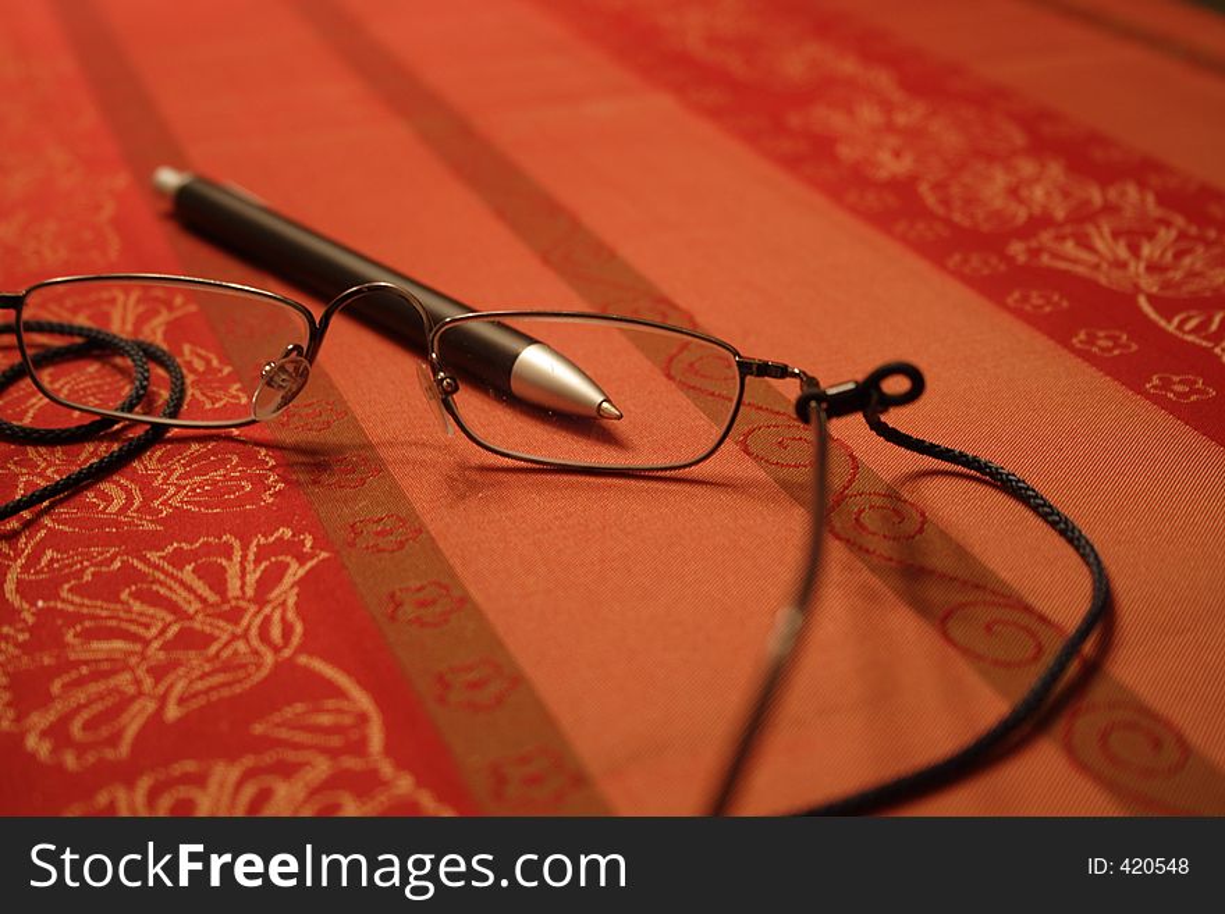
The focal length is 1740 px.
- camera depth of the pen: 12.0 inches.
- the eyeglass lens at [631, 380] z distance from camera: 11.6 inches.
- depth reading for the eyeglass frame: 10.9 inches.
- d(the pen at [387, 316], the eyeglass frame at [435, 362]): 1.2 inches.
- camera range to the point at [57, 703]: 9.3 inches.
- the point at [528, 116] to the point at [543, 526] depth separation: 5.8 inches.
